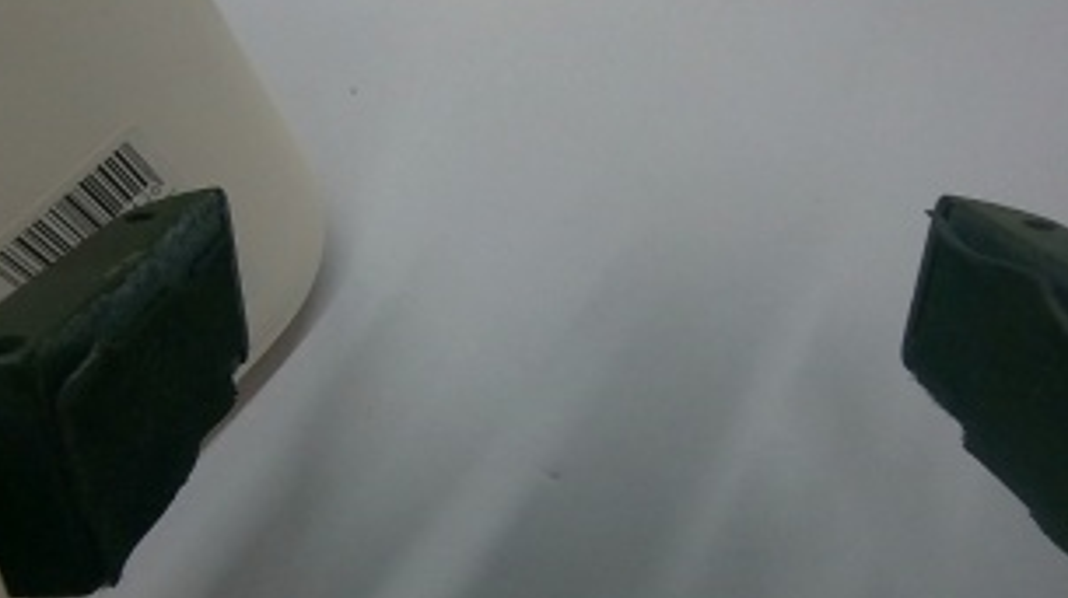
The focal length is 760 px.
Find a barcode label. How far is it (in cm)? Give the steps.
Pixel: (120, 183)
Edges: (8, 285), (151, 162)
Size in pixels = sqrt((151 - 8)**2 + (285 - 162)**2) = 189 px
True size ~ 2.6 cm
Depth = focal length * true size / size in pixels = 760 * 2.6 / 189 = 10.5 cm
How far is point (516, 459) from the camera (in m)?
0.132
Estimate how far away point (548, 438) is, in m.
0.133
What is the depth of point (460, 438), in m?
0.137
